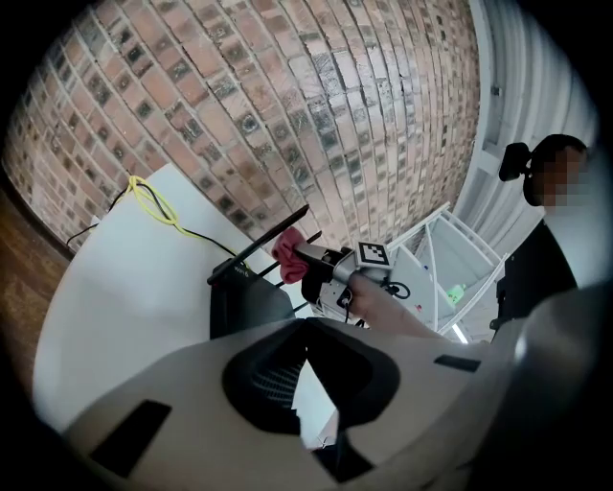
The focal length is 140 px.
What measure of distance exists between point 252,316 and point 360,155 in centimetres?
57.2

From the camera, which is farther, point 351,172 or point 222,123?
point 351,172

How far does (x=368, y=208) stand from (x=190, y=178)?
2.298 ft

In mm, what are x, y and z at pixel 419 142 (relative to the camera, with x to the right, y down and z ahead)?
(511, -456, 472)

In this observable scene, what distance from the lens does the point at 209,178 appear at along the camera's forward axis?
1.112 feet

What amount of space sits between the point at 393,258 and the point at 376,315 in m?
1.071

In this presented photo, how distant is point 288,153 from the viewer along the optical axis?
37.6cm

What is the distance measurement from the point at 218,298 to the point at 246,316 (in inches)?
2.20

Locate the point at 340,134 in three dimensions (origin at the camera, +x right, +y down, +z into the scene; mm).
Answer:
(109, -338, 380)

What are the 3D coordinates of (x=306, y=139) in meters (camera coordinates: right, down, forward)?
(0.005, -0.299, 0.363)

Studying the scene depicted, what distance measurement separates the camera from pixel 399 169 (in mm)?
547

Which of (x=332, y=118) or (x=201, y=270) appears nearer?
(x=201, y=270)

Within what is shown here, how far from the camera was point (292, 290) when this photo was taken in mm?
659

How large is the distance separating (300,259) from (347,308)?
0.133 m

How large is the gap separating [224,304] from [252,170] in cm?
35.0

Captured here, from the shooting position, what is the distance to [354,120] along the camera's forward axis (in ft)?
1.172

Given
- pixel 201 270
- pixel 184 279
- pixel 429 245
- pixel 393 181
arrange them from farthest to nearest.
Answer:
pixel 429 245 > pixel 393 181 > pixel 201 270 > pixel 184 279

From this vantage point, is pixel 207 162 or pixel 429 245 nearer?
pixel 207 162

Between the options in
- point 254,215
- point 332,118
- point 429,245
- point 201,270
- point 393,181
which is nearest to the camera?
point 201,270

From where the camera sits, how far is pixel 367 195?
1.929ft

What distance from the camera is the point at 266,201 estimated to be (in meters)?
0.456

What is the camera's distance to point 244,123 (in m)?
0.282

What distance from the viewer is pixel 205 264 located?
0.836 ft
